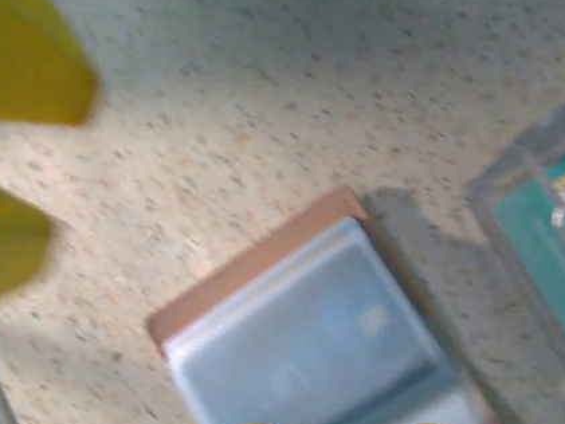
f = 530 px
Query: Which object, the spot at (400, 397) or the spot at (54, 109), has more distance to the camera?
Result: The spot at (400, 397)
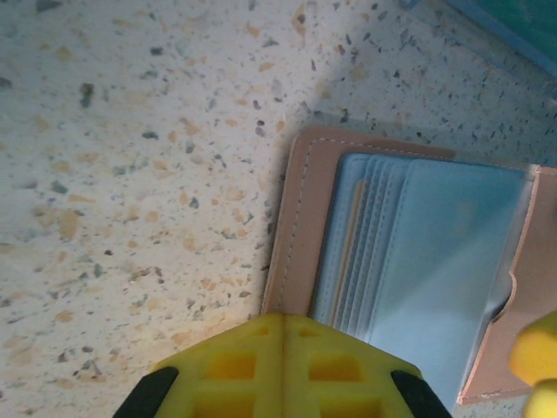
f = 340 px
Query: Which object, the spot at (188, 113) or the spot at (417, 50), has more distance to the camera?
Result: The spot at (417, 50)
